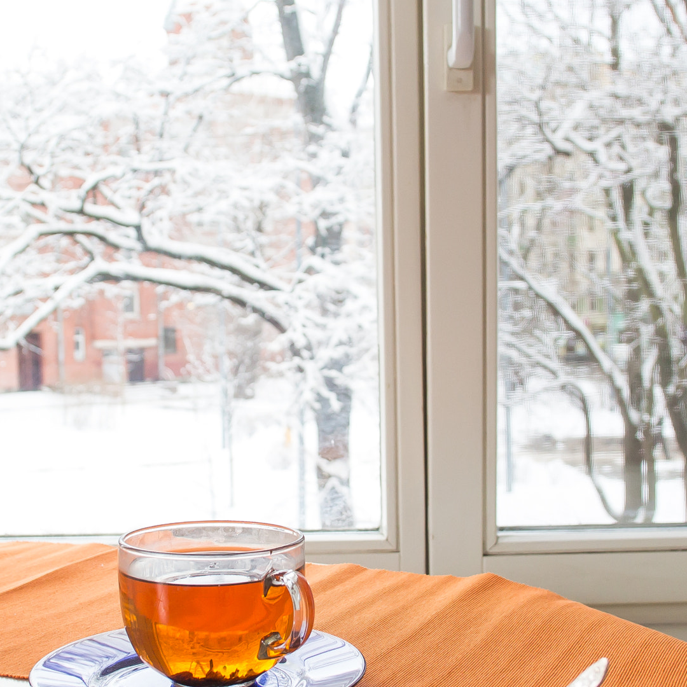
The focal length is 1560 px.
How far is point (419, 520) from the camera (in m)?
1.314
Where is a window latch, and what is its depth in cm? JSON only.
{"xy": [461, 19], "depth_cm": 123.2}
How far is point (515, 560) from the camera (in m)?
1.316
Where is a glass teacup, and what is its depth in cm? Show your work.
Position in the image: (215, 598)
Opposite edges: (118, 591), (313, 609)
Size in pixels = sqrt((313 - 118)^2 + (609 - 591)^2) = 196 px
True size ≈ 9.5 cm
Distance = focal length * true size / size in pixels = 1560 * 9.5 / 196 = 75.6 cm
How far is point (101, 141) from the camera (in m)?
1.301
